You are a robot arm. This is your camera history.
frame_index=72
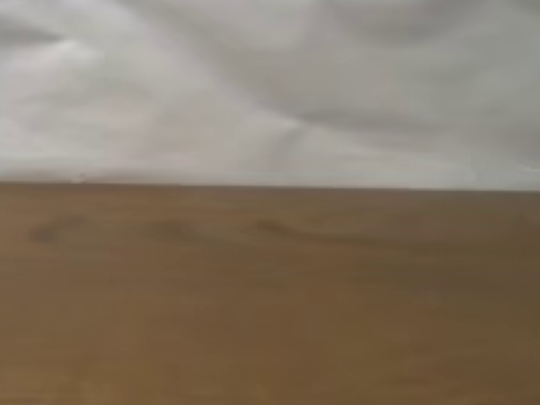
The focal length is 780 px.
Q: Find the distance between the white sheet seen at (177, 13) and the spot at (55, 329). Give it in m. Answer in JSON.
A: {"answer_m": 0.260}
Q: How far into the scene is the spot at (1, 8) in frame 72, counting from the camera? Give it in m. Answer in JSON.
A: {"answer_m": 0.539}
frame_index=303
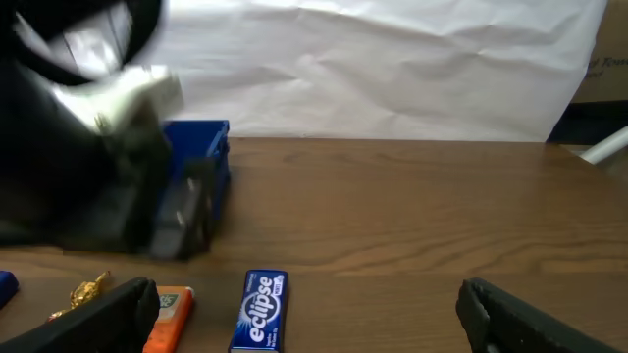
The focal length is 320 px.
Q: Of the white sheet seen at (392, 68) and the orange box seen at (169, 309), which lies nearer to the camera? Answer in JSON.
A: {"answer": "orange box"}
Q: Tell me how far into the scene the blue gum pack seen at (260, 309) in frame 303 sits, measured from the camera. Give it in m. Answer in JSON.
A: {"answer_m": 0.262}
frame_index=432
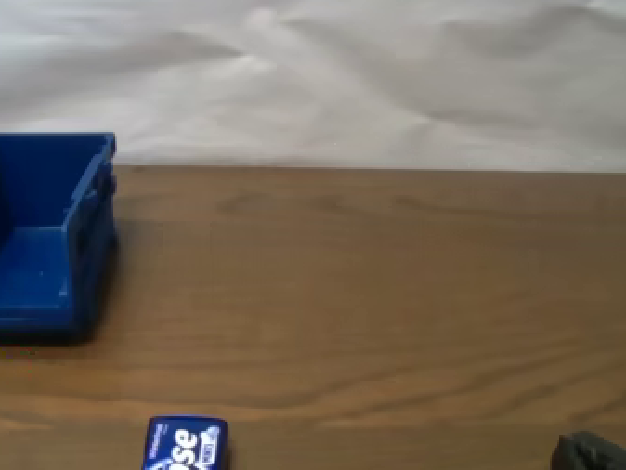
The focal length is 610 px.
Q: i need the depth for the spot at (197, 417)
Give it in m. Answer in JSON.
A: {"answer_m": 0.322}
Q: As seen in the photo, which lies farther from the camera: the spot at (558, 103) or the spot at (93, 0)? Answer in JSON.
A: {"answer": "spot at (558, 103)"}
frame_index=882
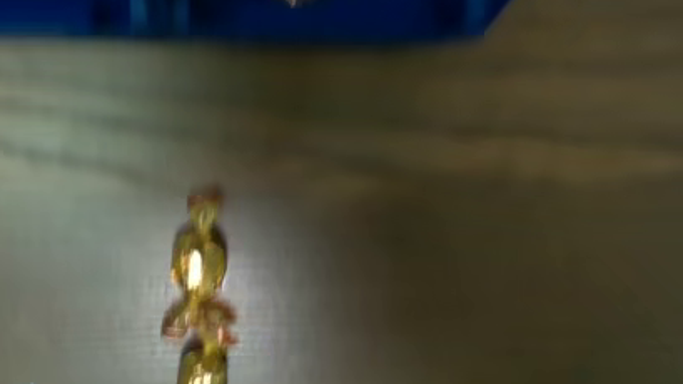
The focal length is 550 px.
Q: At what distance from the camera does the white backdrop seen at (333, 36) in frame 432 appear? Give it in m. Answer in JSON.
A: {"answer_m": 0.564}
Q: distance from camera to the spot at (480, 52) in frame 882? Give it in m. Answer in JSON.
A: {"answer_m": 0.230}
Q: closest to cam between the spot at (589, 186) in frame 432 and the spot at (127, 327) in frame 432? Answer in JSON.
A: {"answer": "spot at (127, 327) in frame 432"}
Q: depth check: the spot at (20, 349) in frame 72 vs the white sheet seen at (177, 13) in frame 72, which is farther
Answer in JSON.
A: {"answer": "white sheet seen at (177, 13) in frame 72"}
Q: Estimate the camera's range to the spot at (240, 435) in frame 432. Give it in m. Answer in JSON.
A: {"answer_m": 0.315}
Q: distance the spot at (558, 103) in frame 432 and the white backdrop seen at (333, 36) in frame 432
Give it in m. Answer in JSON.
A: {"answer_m": 0.238}
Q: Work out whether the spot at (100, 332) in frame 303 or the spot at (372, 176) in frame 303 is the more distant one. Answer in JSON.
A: {"answer": "spot at (372, 176) in frame 303"}
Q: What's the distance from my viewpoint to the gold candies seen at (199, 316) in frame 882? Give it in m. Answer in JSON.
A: {"answer_m": 0.217}
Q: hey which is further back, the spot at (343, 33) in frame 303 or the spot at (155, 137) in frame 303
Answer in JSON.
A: {"answer": "spot at (343, 33) in frame 303"}
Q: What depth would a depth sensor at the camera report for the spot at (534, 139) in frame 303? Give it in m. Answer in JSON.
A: {"answer_m": 0.650}
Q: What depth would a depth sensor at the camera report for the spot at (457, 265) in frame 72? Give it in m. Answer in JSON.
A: {"answer_m": 0.566}
